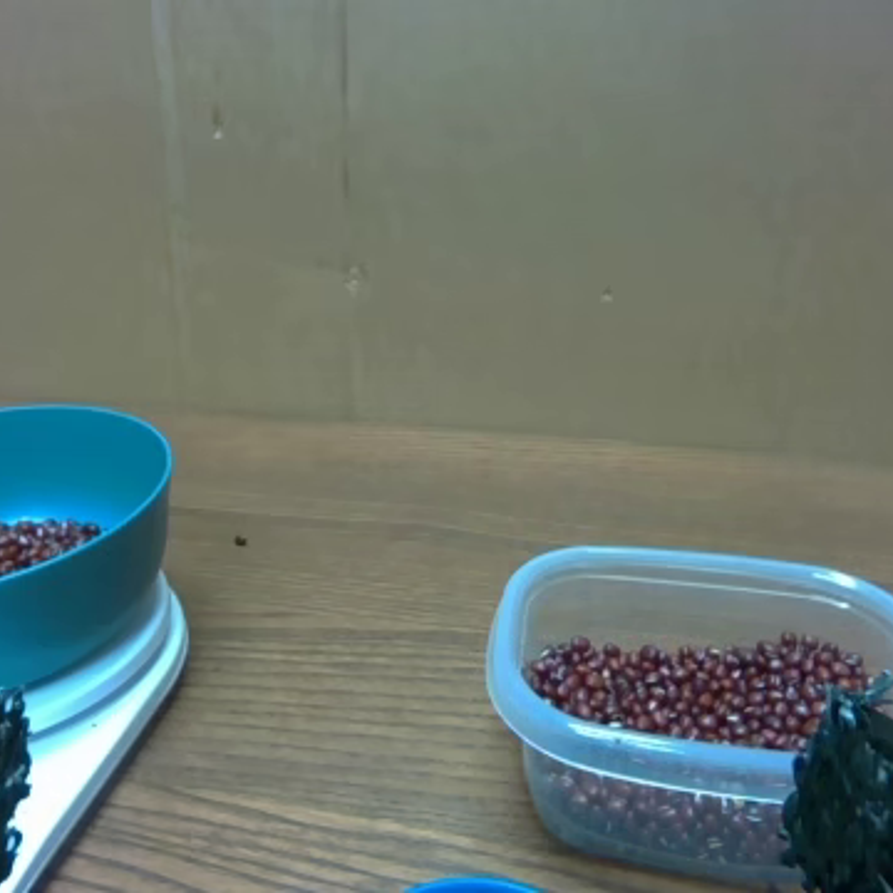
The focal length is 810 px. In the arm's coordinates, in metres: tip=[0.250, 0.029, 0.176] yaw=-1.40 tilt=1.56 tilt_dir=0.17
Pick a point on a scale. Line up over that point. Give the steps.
Scale: at (95, 705)
Where the gripper would land: below the image
Offset right in the image ≈ -0.131 m
Offset up in the image ≈ 0.174 m
Image right, in the arm's axes = (cos(yaw), sin(yaw)) = (cos(-1.40), sin(-1.40)) = (0.170, -0.985)
Image up, in the arm's axes = (-sin(yaw), cos(yaw)) = (0.985, 0.170)
Move = offset right × image right + offset up × image up = -0.131 × (0.170, -0.985) + 0.174 × (0.985, 0.170) = (0.149, 0.159) m
Goal = tip + move = (0.250, 0.029) + (0.149, 0.159) = (0.399, 0.188) m
Length of the move = √(0.149² + 0.159²) = 0.218 m
Lined up before moving (within 0.02 m)? 0.218 ≥ 0.02, so no
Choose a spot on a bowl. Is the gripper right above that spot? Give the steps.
Bowl: at (13, 462)
Where the gripper would land: below the image
Offset right in the image ≈ -0.211 m
Offset up in the image ≈ 0.293 m
Image right, in the arm's axes = (cos(yaw), sin(yaw)) = (cos(-1.40), sin(-1.40)) = (0.170, -0.985)
Image up, in the arm's axes = (-sin(yaw), cos(yaw)) = (0.985, 0.170)
Move = offset right × image right + offset up × image up = -0.211 × (0.170, -0.985) + 0.293 × (0.985, 0.170) = (0.253, 0.258) m
Goal = tip + move = (0.250, 0.029) + (0.253, 0.258) = (0.503, 0.287) m
Length of the move = √(0.253² + 0.258²) = 0.361 m
Lined up (within 0.02 m)? 0.361 ≥ 0.02, so no
